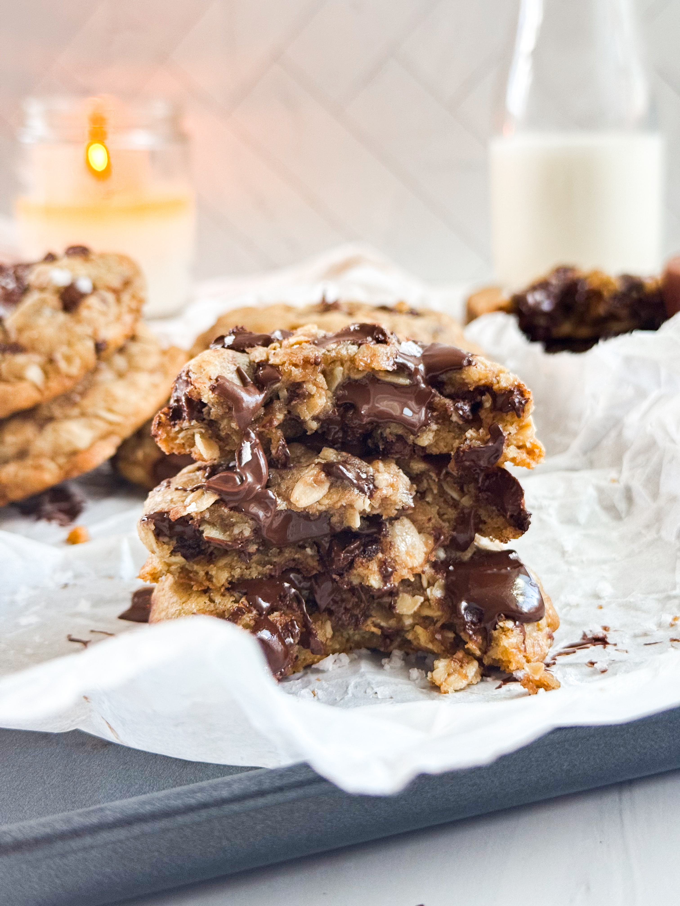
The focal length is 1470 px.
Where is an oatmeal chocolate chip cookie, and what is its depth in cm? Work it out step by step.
Location: (392, 617)
Endpoints: (153, 606), (556, 624)
Apparent span = sqrt((556 - 153)^2 + (624 - 606)^2) = 403 px
Real span: about 8.8 cm
Depth = focal length * real span / apparent span = 1470 * 8.8 / 403 = 32.1 cm
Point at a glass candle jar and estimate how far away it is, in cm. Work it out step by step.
Location: (110, 187)
Endpoints: (30, 99), (189, 287)
Apparent span = sqrt((189 - 30)^2 + (287 - 99)^2) = 246 px
Real span: about 10.2 cm
Depth = focal length * real span / apparent span = 1470 * 10.2 / 246 = 61.0 cm
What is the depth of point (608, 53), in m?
0.620
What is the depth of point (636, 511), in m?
0.384
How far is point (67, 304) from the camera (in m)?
0.419
